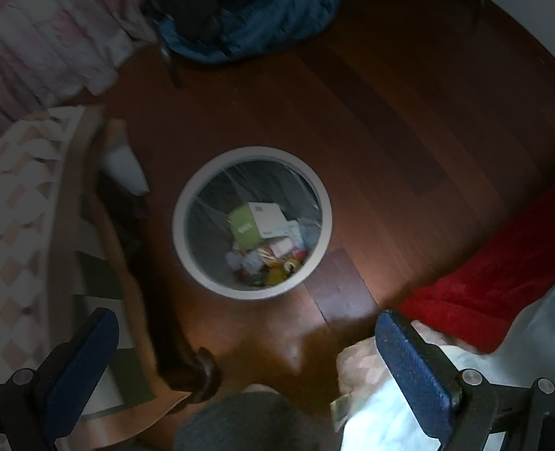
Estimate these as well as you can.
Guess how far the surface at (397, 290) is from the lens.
669 millimetres.
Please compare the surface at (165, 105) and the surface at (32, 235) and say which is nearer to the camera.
The surface at (32, 235) is closer to the camera.
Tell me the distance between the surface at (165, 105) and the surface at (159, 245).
Around 473 millimetres, point to point.
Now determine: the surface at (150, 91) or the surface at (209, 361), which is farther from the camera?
My answer is the surface at (150, 91).
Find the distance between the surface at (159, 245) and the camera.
753 millimetres.
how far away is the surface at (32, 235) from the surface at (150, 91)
~794 millimetres
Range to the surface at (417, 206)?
I'd estimate 725 millimetres.
